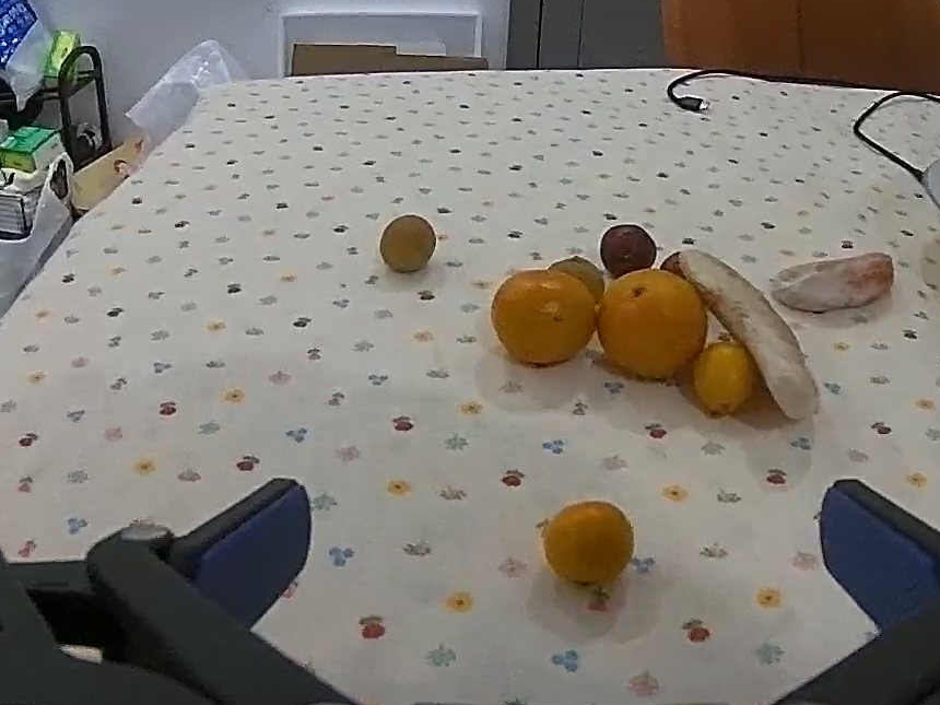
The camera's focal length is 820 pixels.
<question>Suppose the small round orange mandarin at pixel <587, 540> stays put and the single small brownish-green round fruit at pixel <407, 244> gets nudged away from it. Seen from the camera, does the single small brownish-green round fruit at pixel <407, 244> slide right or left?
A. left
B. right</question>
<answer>A.</answer>
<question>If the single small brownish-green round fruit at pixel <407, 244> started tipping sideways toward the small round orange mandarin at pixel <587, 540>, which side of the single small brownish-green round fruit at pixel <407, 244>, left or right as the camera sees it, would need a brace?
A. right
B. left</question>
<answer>A.</answer>
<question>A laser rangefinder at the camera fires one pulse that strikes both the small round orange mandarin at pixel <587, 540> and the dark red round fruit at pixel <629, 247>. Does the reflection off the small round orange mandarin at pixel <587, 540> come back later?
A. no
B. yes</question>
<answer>A.</answer>
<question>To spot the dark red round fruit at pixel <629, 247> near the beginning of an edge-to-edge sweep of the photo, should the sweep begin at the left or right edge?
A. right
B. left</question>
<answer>A.</answer>
